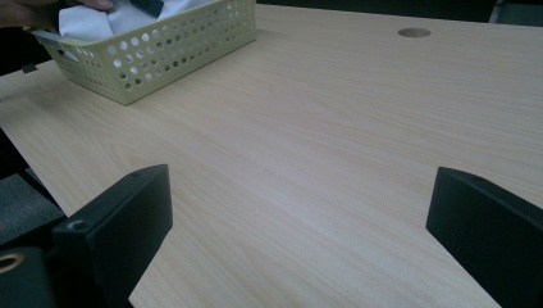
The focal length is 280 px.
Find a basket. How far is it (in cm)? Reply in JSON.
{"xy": [123, 66], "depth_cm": 33.7}
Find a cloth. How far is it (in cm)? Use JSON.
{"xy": [87, 25], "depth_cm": 36.4}
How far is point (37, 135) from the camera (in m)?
0.333
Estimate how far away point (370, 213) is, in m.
0.193
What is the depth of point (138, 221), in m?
0.075
